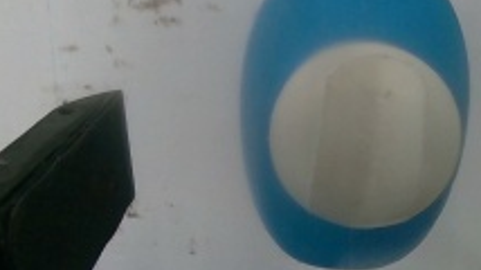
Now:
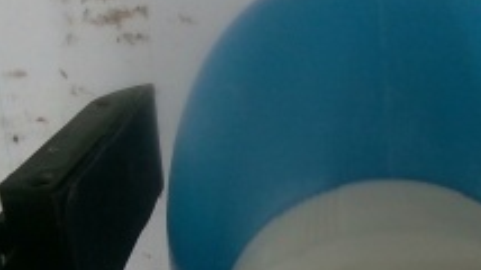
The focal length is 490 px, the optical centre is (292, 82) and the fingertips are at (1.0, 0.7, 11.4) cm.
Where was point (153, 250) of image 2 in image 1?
[176, 200]
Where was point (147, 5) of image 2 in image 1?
out of view
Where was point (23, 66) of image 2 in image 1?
[76, 42]
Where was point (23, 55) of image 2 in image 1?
[76, 32]
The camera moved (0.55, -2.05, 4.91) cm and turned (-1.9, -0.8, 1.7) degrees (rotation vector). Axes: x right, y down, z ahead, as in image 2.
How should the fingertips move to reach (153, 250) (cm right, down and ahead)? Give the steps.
In image 1: (176, 200)
Lens distortion: small
Without the rotation = (176, 200) rotated by (1.9, 0.8, -1.7) degrees = (187, 186)
Shift in y = 186 - 250 = -64 px
Pixels from centre = 186 - 82 = 104 px
Depth = (focal length * move down - pixels from centre * move ahead) / shift = (490 * (-2.05) - 104 * 4.91) / (-64) = (-1004.5 - 510.64) / (-64) = -1515.14 / (-64) = 23.7 cm
Right of the camera = (x - centre x) * depth / focal length = (153 - 292) * 23.7 / 490 = -6.7 cm
Down from the camera = (y - centre y) * depth / focal length = (250 - 82) * 23.7 / 490 = 8.1 cm
From the fingertips = (right, down, depth) - fingertips = (-6.7, 8.1, 23.7) - (1.0, 0.7, 11.4) = (-7.7, 7.4, 12.3) cm
If I closed now, would that point be between the fingertips? no
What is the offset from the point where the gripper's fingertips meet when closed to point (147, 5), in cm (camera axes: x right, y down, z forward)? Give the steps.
In image 1: out of view, so can't triangulate
Depth: about 21.3 cm
Right of the camera = (x - centre x) * depth / focal length = (147 - 292) * 21.3 / 490 = -6.3 cm
Down from the camera = (y - centre y) * depth / focal length = (5 - 82) * 21.3 / 490 = -3.3 cm
From the fingertips = (right, down, depth) - fingertips = (-6.3, -3.3, 21.3) - (1.0, 0.7, 11.4) = (-7.3, -4.0, 9.9) cm
If I closed now, would that point be between the fingertips? no
